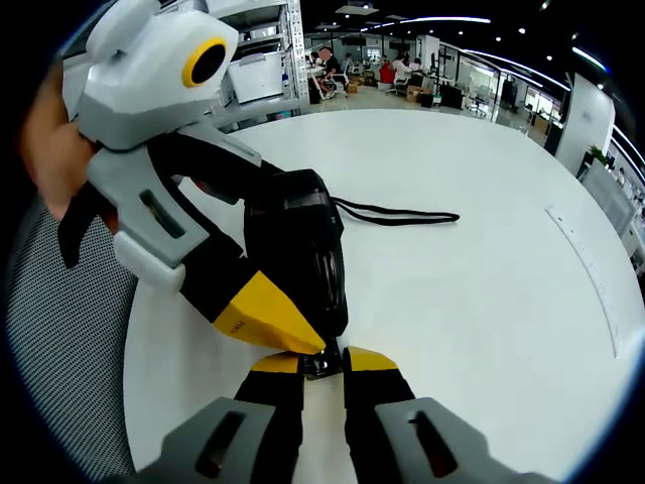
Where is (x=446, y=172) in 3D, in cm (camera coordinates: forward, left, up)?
(24.7, -16.7, 10.6)

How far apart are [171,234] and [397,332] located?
0.452ft

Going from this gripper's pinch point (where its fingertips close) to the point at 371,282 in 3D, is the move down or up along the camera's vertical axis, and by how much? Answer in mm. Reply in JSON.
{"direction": "up", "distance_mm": 37}

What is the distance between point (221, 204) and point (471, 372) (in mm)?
297

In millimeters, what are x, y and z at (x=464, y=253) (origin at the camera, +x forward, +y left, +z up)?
(163, -124, -4)

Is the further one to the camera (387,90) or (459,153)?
(387,90)

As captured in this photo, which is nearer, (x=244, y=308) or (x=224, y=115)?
(x=244, y=308)

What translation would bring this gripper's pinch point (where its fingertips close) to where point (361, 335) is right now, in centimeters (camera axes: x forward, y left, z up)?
(0.4, -1.9, 0.6)

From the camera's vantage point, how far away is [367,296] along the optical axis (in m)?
0.15

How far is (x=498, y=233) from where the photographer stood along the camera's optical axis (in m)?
0.17

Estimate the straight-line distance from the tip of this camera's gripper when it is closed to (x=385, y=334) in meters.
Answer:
0.04

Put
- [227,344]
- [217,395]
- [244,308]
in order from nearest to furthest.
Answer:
[244,308] → [217,395] → [227,344]

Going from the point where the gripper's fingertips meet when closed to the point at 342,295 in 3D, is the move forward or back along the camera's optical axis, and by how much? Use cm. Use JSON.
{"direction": "back", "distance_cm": 2.8}

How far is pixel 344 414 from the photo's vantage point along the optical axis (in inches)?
3.84

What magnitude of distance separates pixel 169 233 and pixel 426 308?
0.518 ft

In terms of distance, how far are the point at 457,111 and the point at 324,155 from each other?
4618 millimetres

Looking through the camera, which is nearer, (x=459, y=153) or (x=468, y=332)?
(x=468, y=332)

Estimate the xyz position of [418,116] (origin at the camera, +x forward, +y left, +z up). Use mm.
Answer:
(427, -235, 338)

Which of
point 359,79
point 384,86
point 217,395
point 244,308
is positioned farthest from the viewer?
point 359,79

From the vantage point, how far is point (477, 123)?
0.45 meters

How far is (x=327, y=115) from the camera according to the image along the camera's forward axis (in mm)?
431

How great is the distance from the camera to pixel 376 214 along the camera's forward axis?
199 millimetres

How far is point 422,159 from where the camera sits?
27.0cm

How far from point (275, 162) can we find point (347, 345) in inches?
10.25

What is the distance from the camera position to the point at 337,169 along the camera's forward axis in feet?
0.84

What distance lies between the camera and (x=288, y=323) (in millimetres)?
80

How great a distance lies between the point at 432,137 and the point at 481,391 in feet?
1.33
